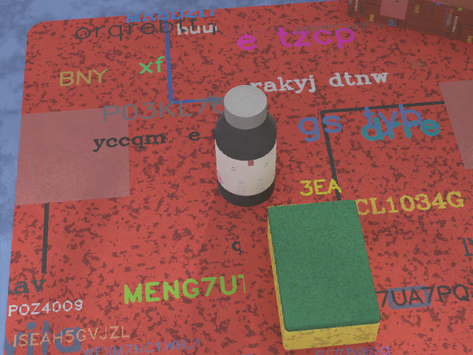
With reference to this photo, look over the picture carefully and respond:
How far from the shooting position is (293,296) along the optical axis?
602mm

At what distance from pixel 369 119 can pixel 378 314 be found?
0.663 feet

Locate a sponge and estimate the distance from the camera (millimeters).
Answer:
(321, 275), 611 millimeters

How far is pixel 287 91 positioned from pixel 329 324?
0.240 meters

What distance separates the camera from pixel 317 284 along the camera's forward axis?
23.91 inches

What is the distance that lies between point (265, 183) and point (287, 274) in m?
0.088

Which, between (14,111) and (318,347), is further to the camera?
(14,111)

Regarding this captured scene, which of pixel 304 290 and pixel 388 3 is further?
pixel 388 3

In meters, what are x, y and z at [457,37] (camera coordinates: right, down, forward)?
(0.195, -0.123, 0.789)

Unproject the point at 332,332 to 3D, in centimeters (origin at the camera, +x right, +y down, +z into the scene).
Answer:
(6.4, 10.3, 59.8)

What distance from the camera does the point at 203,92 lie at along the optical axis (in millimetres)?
760

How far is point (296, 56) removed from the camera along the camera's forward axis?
78.4cm

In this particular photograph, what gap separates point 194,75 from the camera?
77.2cm

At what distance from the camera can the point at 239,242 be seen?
2.194 feet

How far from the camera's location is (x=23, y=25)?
814mm

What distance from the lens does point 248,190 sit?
0.671 meters

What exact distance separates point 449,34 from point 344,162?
171 millimetres

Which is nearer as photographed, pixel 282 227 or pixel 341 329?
pixel 341 329
